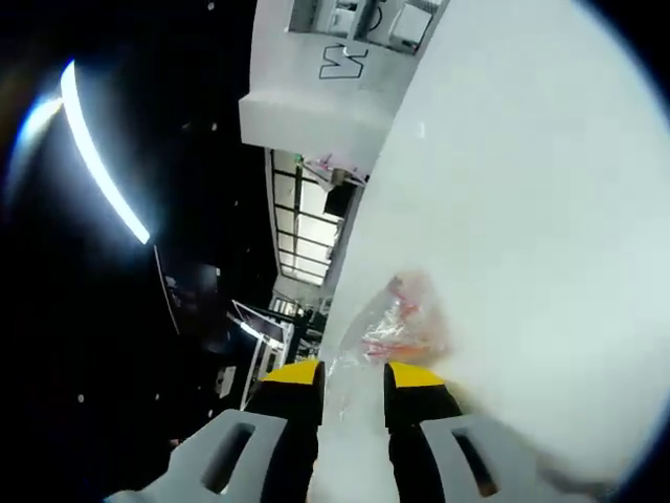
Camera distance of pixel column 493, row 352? 10.5 centimetres
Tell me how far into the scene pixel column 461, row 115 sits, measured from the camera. 22.2 centimetres
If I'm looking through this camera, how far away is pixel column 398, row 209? 44.3 centimetres
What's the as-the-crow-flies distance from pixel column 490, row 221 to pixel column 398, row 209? 30.7 centimetres
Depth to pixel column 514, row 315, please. 9.9 centimetres
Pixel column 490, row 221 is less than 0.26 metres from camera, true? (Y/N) Y
